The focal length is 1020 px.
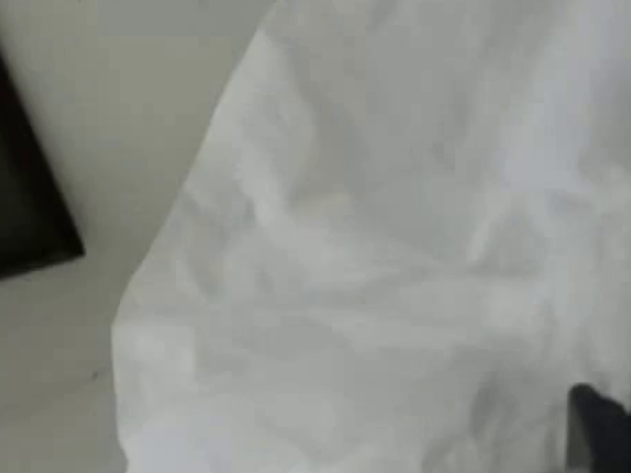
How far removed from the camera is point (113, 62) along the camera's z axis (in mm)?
268

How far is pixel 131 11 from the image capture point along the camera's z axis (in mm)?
261

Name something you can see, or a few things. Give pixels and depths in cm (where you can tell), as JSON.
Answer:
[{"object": "dark tray", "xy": [0, 258], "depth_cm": 29.3}, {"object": "tissue", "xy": [545, 175]}]

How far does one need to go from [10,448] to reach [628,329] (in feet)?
0.71

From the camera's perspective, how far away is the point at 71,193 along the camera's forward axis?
29.0 centimetres

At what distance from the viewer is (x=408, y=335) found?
0.17 m

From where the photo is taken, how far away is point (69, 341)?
0.32 metres

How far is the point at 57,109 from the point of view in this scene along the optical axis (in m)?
0.27

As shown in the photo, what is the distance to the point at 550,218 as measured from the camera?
16.0 cm

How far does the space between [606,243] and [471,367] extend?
0.03 metres

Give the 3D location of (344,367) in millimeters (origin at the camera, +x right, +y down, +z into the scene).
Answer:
(5, 22, 169)

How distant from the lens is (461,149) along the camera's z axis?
16.4 cm

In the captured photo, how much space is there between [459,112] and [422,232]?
0.02m

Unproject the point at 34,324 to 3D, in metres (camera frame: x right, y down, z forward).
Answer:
(-0.081, 0.026, 0.310)

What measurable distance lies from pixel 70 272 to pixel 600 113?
0.614 ft
